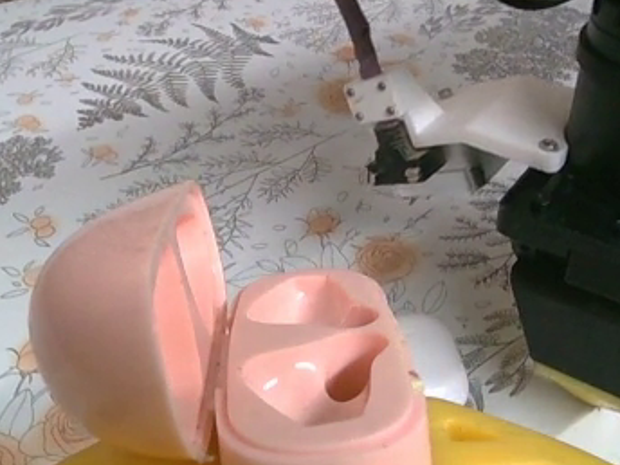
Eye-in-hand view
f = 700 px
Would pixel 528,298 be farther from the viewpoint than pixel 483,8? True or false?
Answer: false
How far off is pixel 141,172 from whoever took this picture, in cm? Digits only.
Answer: 37.5
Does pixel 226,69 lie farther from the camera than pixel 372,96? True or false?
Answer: true
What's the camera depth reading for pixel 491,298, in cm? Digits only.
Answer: 31.0
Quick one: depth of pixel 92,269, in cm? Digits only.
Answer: 6.4
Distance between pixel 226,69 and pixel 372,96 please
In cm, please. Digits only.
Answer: 24.1
